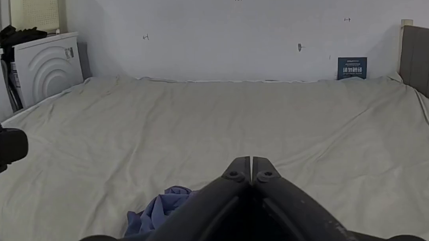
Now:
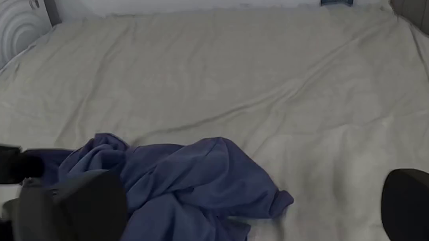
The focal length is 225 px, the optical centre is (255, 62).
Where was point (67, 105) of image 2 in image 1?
[114, 153]
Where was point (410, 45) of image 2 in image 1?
[417, 110]
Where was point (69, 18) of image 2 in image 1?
[101, 74]
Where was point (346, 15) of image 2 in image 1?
[361, 88]
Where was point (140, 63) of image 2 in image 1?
[183, 125]
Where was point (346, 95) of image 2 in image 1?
[363, 154]
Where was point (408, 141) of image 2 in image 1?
[414, 184]
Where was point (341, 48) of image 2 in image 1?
[357, 117]
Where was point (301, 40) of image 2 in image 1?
[323, 111]
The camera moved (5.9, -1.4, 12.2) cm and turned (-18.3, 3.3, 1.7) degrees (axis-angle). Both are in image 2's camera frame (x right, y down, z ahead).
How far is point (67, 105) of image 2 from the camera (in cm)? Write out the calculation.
Same point in image 1: (114, 153)
Lens distortion: too large to triangulate
Depth ≈ 45.1 cm
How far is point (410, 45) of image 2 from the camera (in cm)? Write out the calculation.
Same point in image 1: (417, 110)
Lens distortion: too large to triangulate
Depth ≈ 60.6 cm
